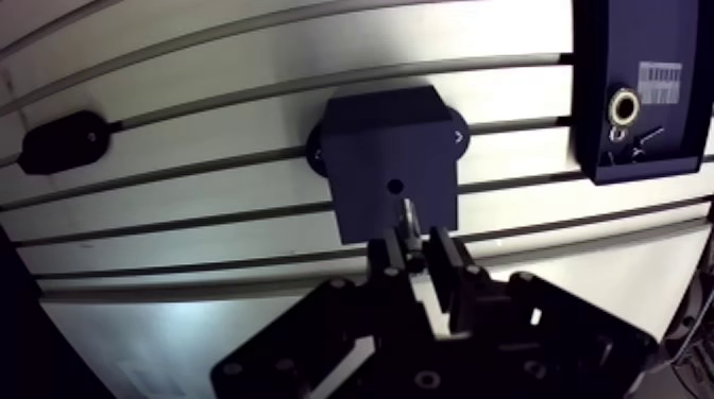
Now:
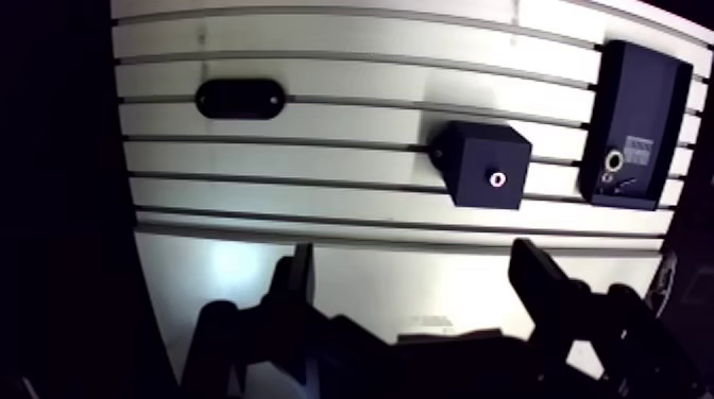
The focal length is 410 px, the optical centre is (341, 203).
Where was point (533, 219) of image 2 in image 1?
[510, 214]
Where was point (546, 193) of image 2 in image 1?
[523, 175]
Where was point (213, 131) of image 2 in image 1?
[57, 186]
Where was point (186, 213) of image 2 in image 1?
[77, 276]
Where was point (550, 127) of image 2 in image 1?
[508, 72]
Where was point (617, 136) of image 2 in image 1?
[622, 67]
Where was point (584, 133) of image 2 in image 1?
[568, 70]
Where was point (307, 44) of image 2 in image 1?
[105, 52]
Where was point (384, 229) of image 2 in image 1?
[290, 265]
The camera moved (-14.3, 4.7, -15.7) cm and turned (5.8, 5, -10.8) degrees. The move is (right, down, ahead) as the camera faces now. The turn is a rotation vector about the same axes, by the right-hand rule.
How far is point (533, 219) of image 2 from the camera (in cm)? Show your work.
In image 1: (510, 214)
Lens distortion: too large to triangulate
Depth by eye ≈ 49.1 cm
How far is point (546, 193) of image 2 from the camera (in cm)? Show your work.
In image 1: (523, 175)
Lens distortion: too large to triangulate
Depth by eye ≈ 47.5 cm
